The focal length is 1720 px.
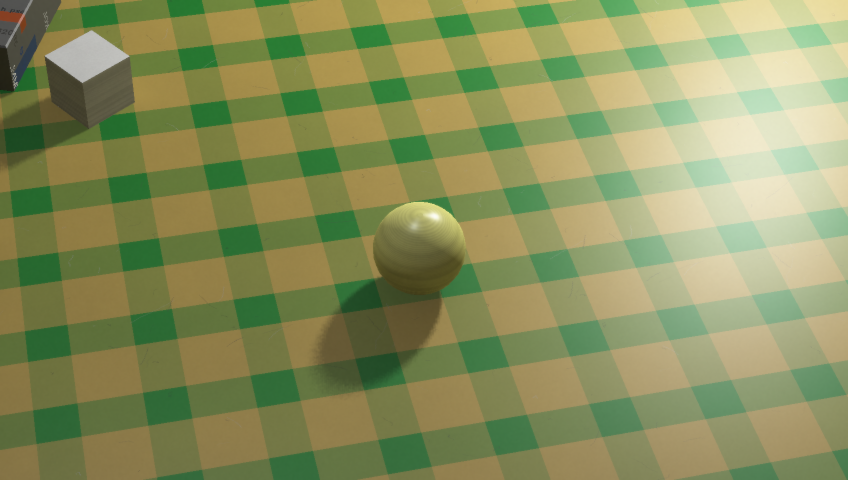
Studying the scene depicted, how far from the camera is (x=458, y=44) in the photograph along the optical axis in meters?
0.87

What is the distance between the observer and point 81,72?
0.80m

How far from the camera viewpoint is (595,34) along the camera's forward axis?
2.885 ft

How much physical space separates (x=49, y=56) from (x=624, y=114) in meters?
0.28

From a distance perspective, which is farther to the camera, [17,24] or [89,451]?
[17,24]

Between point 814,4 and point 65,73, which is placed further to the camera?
point 814,4

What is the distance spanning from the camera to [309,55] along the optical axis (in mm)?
860

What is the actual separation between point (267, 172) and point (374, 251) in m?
0.09

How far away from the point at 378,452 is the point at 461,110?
0.21 metres

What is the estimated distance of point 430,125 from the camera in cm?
82.5

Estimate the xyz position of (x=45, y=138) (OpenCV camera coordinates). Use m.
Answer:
(-0.178, -0.048, 0.810)

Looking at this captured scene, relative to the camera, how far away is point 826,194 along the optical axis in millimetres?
798

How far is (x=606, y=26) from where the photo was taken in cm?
88.4

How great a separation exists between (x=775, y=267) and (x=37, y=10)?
1.244 ft

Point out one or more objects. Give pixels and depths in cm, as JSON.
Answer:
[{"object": "block", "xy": [90, 79], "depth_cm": 79.8}]

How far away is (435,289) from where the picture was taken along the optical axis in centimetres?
72.9

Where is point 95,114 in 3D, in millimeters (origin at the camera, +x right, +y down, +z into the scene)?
(-155, -59, 813)

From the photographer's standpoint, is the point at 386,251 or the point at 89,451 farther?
the point at 386,251
